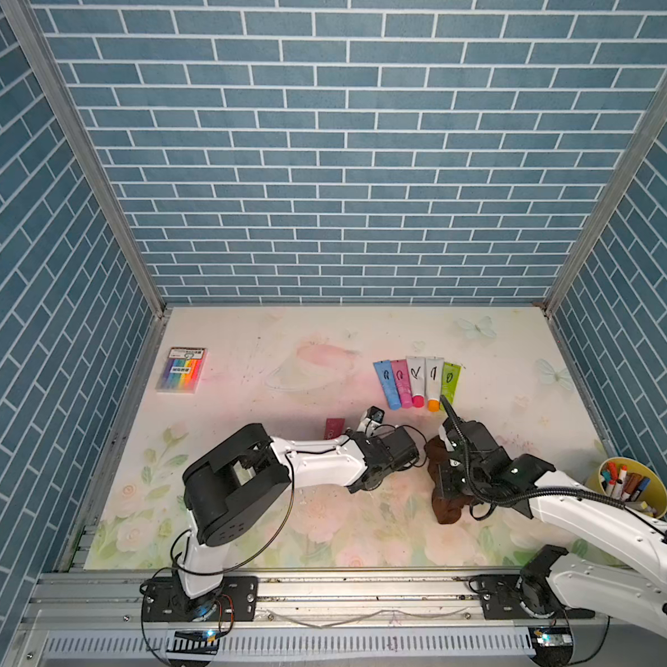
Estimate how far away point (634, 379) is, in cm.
93.0
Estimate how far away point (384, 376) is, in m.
1.054
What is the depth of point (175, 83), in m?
0.809
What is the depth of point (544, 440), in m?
0.966
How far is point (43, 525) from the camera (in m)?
0.793
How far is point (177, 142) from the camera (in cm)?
89.8
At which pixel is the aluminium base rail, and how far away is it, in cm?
(301, 622), 73.4 cm
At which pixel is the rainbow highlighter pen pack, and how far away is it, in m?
(181, 372), 1.066 m
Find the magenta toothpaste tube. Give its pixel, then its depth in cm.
(400, 366), 108.7 cm
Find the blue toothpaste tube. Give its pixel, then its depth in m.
(384, 369), 1.072 m
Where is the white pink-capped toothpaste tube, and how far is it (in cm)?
(416, 365), 108.3 cm
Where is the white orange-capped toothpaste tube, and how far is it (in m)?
(434, 366), 1.074 m
